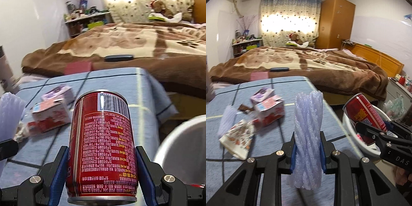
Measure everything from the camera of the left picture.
does the red can at (102, 146) sit closer to the lens than the bin at (167, 146) does
a: No b: Yes
Answer: b
Length of the straight line joining the bin at (167, 146) and the red can at (102, 146)?
a: 311 millimetres b: 1300 millimetres c: 636 millimetres d: 152 millimetres
Answer: d
Distance of the spot at pixel (18, 111) from the lens?
a: 99 millimetres b: 221 millimetres c: 148 millimetres
Answer: c
Distance between the spot at pixel (90, 105) and the spot at pixel (124, 178) please
a: 58 millimetres b: 124 millimetres
Answer: a
